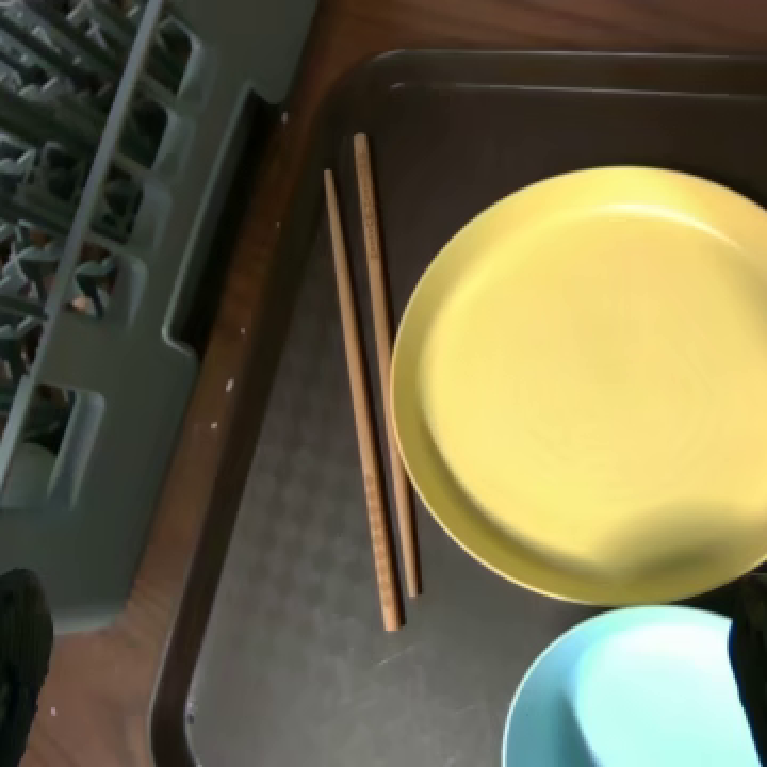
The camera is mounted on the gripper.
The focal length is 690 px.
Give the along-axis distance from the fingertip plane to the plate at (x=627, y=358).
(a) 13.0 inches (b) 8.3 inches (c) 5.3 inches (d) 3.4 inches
(b) 8.3 inches
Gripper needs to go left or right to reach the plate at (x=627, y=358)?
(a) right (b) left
(a) right
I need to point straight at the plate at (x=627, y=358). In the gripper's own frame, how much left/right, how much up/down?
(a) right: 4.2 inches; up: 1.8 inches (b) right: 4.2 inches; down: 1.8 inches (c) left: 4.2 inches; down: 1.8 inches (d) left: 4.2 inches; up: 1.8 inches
(b) right: 4.2 inches; down: 1.8 inches
